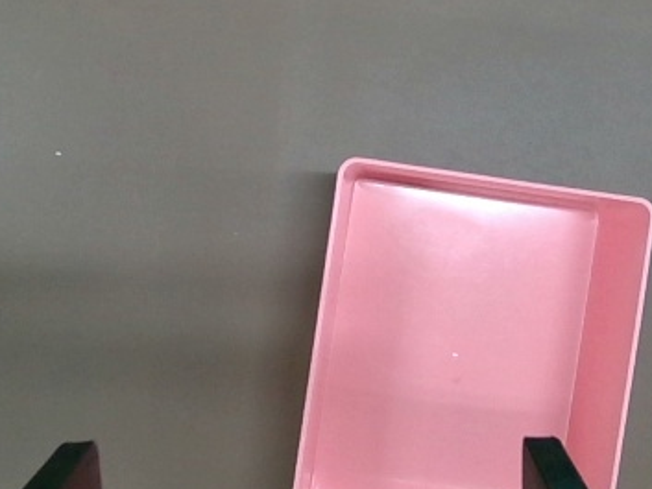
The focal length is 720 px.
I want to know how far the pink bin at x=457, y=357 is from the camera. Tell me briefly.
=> Roughly 0.634 m.
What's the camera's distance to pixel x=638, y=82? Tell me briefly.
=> The depth is 0.604 m.
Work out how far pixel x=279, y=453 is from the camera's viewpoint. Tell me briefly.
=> I'd estimate 0.651 m.
